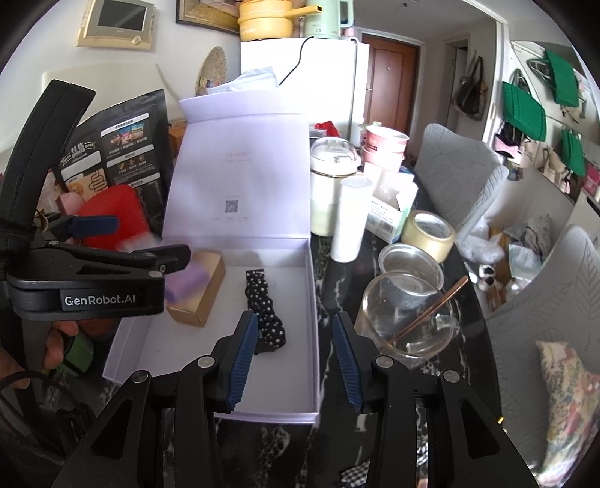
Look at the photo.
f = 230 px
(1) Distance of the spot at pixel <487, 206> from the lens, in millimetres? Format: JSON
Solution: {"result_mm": 367}
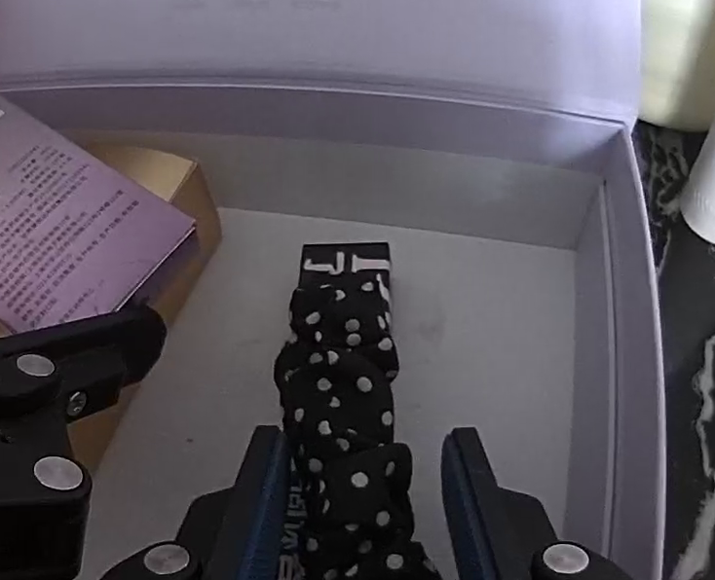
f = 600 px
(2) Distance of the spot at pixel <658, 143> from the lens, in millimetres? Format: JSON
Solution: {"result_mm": 220}
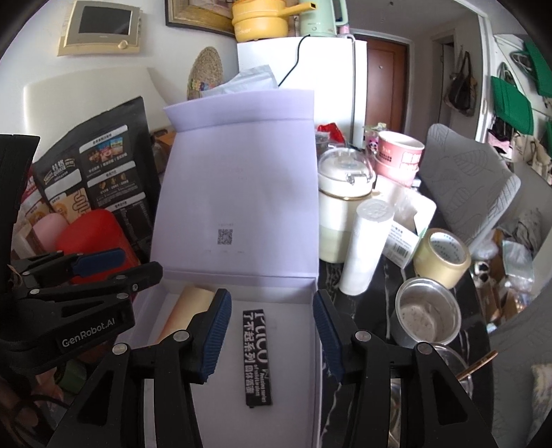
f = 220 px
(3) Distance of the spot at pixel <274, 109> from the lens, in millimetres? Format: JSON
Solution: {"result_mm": 279}
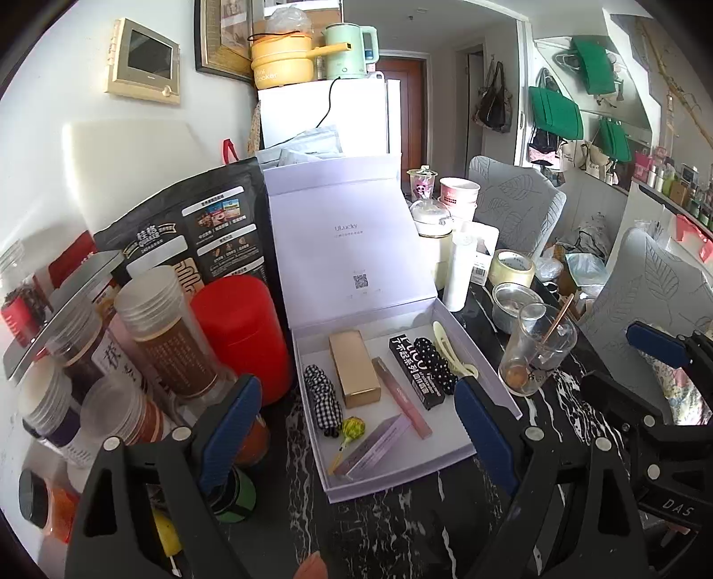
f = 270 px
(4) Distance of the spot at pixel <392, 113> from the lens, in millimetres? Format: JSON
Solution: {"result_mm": 819}
